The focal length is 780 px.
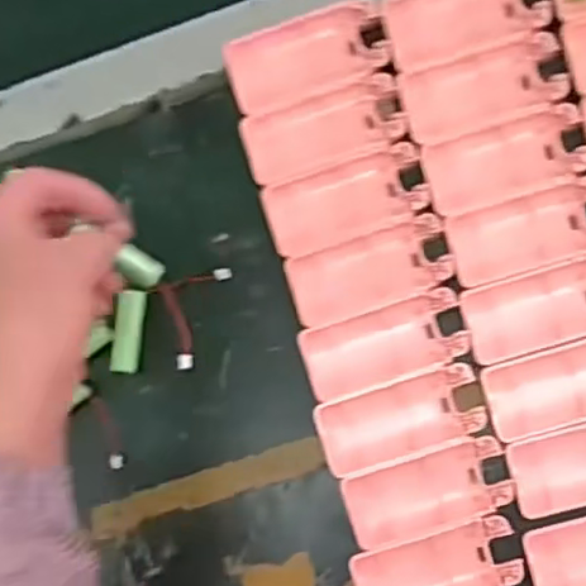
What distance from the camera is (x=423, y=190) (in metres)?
0.467

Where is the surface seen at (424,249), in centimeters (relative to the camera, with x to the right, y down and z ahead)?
(7.9, -2.4, 46.1)

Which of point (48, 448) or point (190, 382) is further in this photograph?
point (190, 382)

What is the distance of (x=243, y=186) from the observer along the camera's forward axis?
511 millimetres

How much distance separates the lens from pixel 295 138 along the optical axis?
0.497 meters

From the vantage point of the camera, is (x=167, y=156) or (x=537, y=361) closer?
(x=537, y=361)

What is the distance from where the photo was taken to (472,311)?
1.449 ft

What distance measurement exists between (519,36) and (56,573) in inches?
15.14

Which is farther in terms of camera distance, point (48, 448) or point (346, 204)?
point (346, 204)

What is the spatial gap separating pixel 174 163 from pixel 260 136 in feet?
0.202

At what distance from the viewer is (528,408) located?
0.447 meters

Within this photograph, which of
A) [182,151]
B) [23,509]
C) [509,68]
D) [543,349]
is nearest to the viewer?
[23,509]

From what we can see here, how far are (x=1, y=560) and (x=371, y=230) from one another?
0.881 feet

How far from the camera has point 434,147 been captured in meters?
0.469

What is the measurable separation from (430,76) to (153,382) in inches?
9.79

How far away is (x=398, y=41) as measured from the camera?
19.27 inches

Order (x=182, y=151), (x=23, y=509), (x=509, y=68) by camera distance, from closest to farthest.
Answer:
(x=23, y=509) → (x=509, y=68) → (x=182, y=151)

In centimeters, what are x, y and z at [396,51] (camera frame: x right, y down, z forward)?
(6.5, -14.0, 48.9)

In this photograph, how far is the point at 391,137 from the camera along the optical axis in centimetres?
47.9

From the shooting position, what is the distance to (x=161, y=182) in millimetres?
521

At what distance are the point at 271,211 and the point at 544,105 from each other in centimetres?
17.2

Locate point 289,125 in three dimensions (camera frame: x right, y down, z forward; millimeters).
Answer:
(1, -98, 499)

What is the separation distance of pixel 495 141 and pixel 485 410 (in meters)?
0.160
